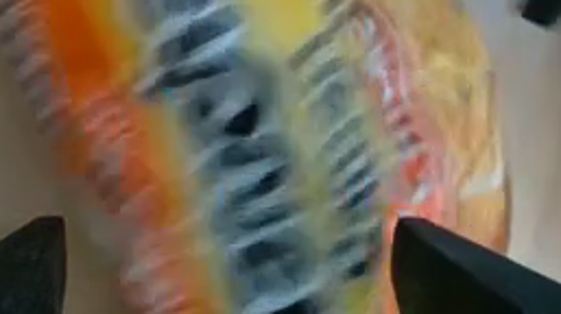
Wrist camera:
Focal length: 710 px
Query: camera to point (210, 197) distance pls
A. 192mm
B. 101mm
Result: B. 101mm
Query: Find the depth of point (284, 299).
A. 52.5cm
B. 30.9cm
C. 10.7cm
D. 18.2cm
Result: C. 10.7cm
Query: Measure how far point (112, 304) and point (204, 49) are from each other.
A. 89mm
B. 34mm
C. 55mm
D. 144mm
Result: C. 55mm
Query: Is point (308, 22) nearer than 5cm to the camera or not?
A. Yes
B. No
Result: B. No
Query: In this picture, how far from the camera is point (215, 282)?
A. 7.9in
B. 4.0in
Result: B. 4.0in
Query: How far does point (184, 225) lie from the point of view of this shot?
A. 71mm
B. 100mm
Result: B. 100mm
